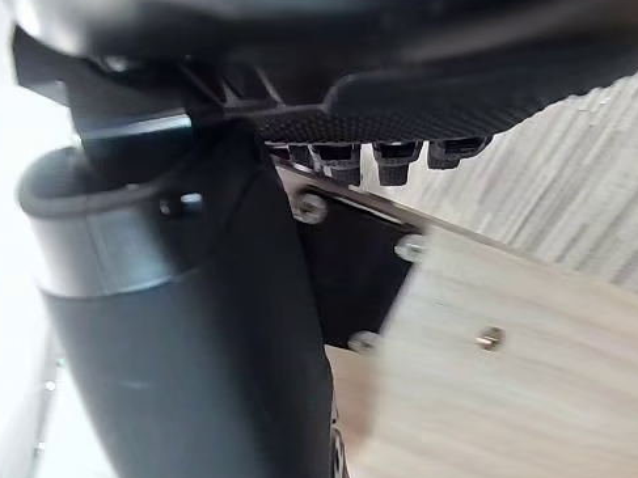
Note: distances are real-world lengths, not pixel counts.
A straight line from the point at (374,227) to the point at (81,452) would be 135 mm long.
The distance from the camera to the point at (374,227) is 119 mm.
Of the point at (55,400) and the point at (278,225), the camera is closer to the point at (278,225).
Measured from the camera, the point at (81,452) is 150 mm away.
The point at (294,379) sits 68 mm from the camera.
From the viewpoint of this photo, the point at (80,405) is 143 mm away.
